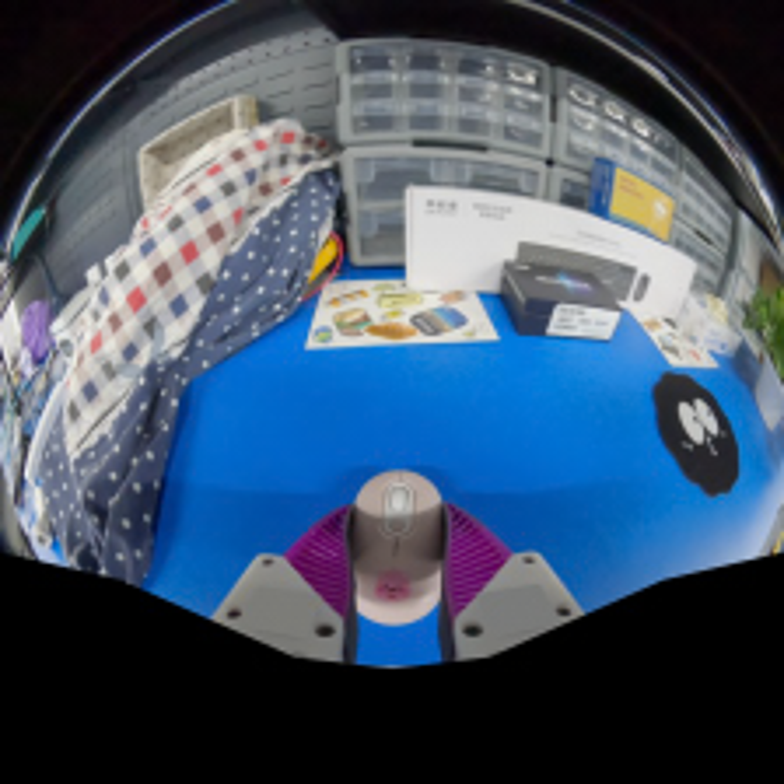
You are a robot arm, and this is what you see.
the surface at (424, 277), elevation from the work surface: 25 mm
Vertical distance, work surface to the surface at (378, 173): 158 mm
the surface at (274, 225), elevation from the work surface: 119 mm
